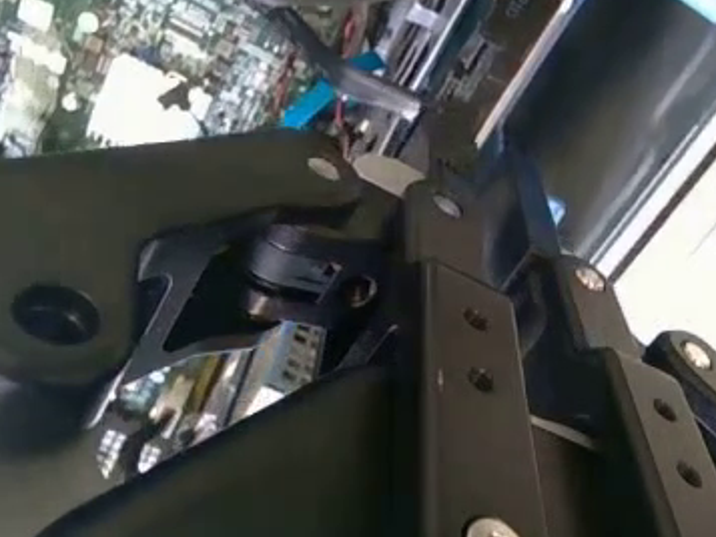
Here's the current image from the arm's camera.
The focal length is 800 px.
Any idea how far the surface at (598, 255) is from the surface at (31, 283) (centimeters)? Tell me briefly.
Around 17.6 cm.

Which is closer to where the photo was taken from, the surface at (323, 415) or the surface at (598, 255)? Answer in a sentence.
It looks like the surface at (323, 415) is nearer.

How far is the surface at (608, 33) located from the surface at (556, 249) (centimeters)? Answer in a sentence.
It's about 19.3 cm.

